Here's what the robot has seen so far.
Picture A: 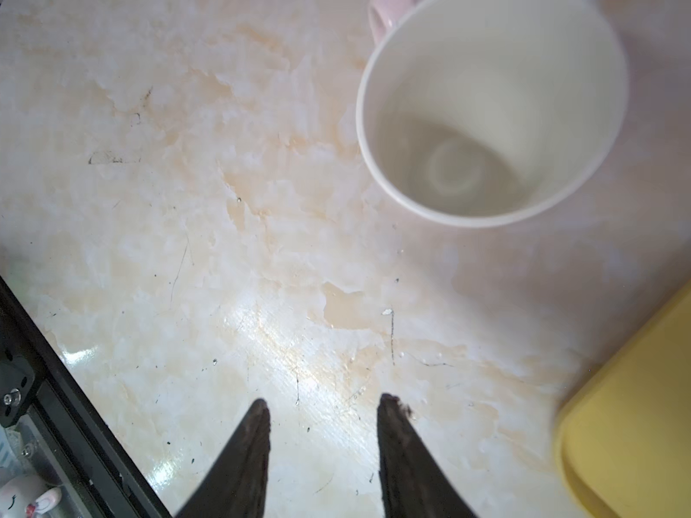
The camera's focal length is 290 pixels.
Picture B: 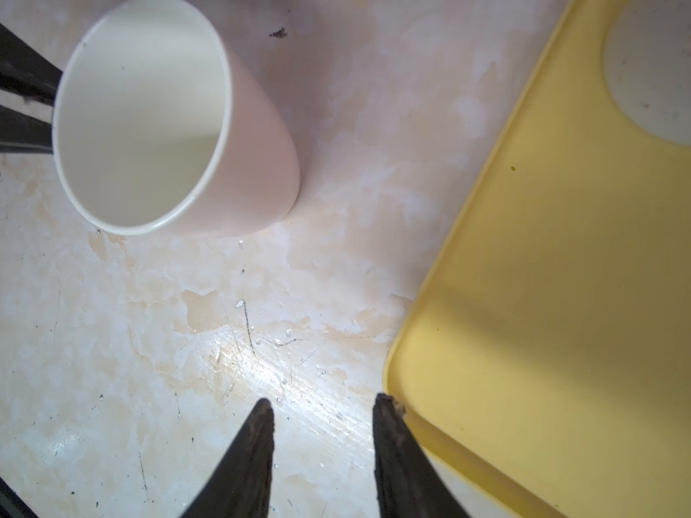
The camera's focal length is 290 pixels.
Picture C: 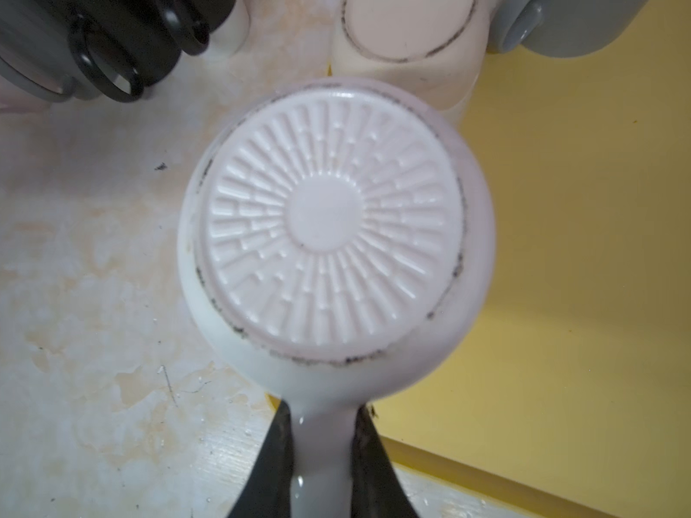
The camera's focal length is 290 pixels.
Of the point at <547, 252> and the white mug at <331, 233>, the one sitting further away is the point at <547, 252>.
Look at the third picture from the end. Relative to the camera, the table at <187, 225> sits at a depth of 24.1 centimeters.
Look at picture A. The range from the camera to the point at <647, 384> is 17.2 centimeters.
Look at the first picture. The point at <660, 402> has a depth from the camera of 17.0 centimeters.
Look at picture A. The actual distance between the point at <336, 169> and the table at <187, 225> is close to 13.8 centimeters.
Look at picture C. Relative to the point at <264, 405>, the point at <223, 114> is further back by 4.6 centimeters.
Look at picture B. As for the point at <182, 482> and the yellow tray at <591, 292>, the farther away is the point at <182, 482>.
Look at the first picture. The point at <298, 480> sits 21.3 centimeters from the camera.
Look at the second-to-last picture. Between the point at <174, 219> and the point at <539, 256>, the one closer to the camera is the point at <174, 219>.
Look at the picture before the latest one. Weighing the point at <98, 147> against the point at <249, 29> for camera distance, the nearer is the point at <98, 147>.
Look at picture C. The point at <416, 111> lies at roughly 8.2 centimeters from the camera.
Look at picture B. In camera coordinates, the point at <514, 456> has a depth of 16.5 centimeters.
